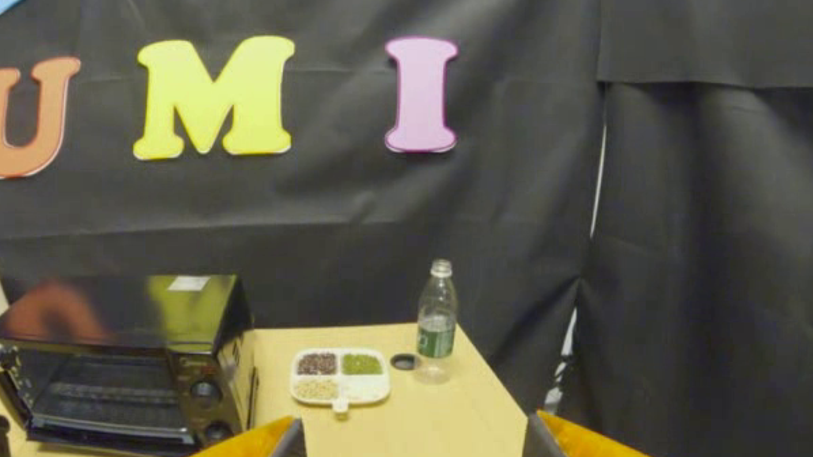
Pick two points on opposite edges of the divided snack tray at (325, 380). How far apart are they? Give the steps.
True span ~ 15.5 cm
Edge pixels: (290, 376), (388, 376)
Apparent span = 388 - 290 = 98 px
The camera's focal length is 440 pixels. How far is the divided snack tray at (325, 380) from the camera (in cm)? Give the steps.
Depth = focal length * true span / apparent span = 440 * 15.5 / 98 = 69.6 cm
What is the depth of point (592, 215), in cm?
104.4
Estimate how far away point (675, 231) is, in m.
0.768
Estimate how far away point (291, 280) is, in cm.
95.6
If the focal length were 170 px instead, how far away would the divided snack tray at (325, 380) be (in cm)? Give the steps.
Depth = focal length * true span / apparent span = 170 * 15.5 / 98 = 26.9 cm
